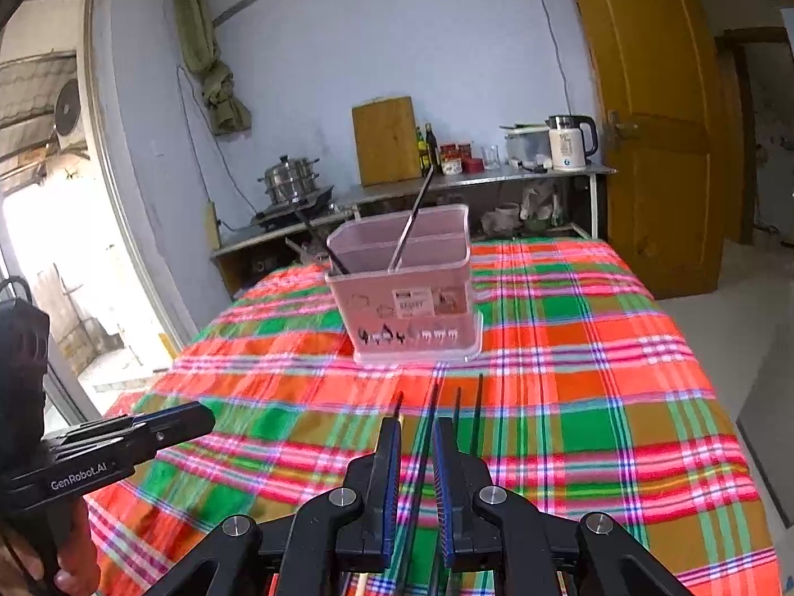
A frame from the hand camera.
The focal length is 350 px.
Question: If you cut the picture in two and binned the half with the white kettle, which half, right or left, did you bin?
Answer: right

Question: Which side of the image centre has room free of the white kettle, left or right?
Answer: left

